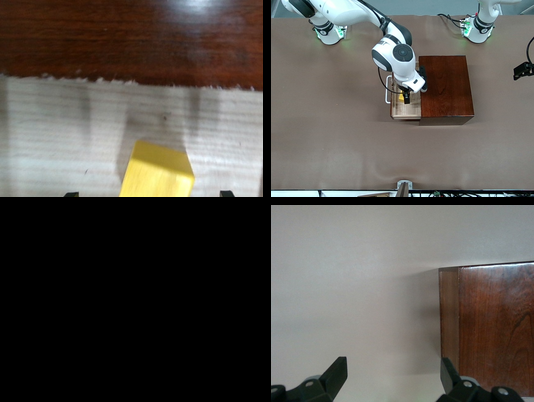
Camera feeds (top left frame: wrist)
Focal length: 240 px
How far ahead, along the approach direction, is the yellow block seen at column 155, row 185 from the gripper fingers? Roughly is fine. Around 8 millimeters forward.
how far should the hand go to the side and up or down to be in front of the yellow block seen at column 155, row 185
Roughly is fine. Roughly 3 millimeters right and 4 millimeters up.
